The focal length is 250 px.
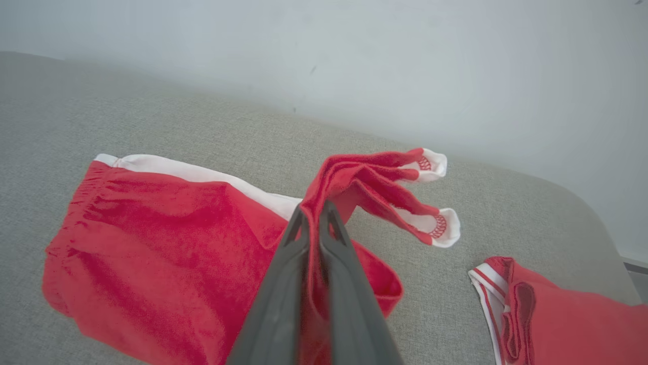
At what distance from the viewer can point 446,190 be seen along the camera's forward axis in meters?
0.302

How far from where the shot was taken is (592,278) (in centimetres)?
26.7

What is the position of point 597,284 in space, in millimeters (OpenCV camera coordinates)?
(306, 93, 263)

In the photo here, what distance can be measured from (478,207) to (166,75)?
585mm

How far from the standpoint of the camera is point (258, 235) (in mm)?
207

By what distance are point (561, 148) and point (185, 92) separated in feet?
2.101

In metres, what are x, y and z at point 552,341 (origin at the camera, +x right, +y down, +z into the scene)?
(0.174, 0.107, 0.181)

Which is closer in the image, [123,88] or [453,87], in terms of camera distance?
[123,88]

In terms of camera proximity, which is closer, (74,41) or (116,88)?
(116,88)

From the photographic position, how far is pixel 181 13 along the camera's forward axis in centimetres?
38.4

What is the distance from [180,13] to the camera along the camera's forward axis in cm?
38.5

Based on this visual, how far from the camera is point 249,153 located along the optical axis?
284 mm

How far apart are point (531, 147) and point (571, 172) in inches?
4.51

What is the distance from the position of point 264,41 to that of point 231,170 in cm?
26.3

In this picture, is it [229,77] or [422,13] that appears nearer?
[422,13]

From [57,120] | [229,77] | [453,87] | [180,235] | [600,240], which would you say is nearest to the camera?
[180,235]

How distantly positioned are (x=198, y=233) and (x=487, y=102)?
0.469 meters

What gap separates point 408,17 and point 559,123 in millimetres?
317

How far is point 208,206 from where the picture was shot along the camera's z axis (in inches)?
8.44

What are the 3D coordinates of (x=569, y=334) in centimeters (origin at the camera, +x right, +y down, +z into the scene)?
(19.3, 10.5, 18.5)

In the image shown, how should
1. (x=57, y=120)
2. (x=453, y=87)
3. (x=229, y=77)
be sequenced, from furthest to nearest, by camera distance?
(x=229, y=77), (x=453, y=87), (x=57, y=120)

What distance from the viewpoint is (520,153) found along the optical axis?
46.8 cm

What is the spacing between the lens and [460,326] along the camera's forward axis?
0.686 ft
